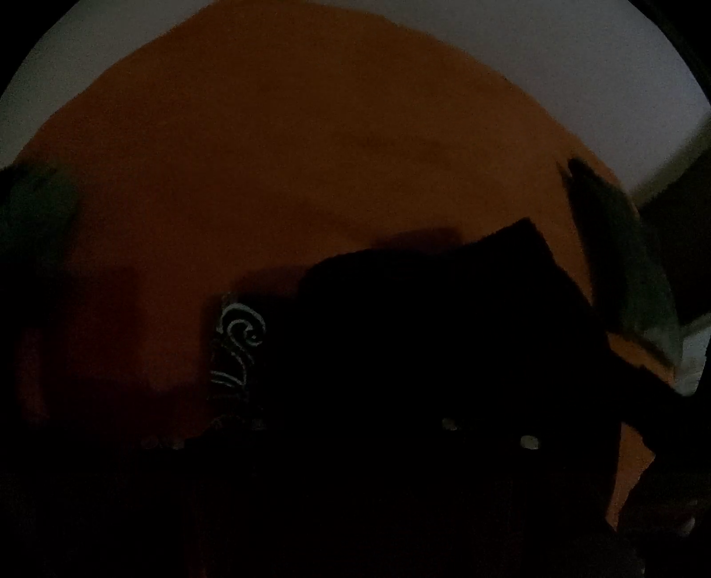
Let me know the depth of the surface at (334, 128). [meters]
about 0.242 meters

